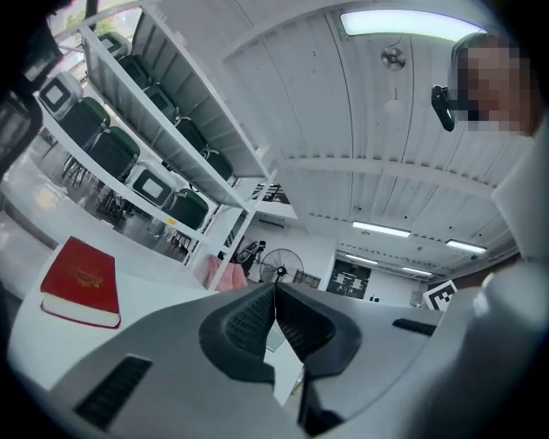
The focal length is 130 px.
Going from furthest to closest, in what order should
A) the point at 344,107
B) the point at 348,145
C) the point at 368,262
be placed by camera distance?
the point at 368,262
the point at 348,145
the point at 344,107

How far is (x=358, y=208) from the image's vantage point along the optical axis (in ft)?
9.255

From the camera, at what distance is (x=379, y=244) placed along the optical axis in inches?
149.21

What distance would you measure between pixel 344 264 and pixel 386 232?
13.689ft

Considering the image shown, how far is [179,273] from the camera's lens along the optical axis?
41.16 inches

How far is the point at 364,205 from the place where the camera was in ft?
8.627

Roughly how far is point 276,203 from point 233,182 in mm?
3344

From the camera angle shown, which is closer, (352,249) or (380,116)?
(380,116)

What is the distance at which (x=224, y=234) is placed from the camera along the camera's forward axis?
1681 mm

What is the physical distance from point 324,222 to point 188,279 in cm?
394.8

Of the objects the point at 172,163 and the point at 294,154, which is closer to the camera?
the point at 172,163

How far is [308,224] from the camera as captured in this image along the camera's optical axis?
4518 mm

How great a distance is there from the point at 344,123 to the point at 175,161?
2052 mm

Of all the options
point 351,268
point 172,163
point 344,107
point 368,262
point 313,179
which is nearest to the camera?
point 172,163

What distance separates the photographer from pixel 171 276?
88.8cm

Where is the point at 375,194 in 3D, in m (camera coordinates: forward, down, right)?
(2.052, -0.463, 1.851)

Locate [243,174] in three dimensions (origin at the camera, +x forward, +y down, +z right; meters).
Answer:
(1.608, -0.580, -0.400)

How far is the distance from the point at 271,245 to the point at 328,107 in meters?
4.659

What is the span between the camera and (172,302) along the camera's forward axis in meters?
0.370

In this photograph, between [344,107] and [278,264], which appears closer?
[344,107]

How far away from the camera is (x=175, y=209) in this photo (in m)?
0.819

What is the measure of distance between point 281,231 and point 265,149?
379.6 cm

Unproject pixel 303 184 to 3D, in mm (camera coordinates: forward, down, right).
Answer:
(3013, -824, 678)
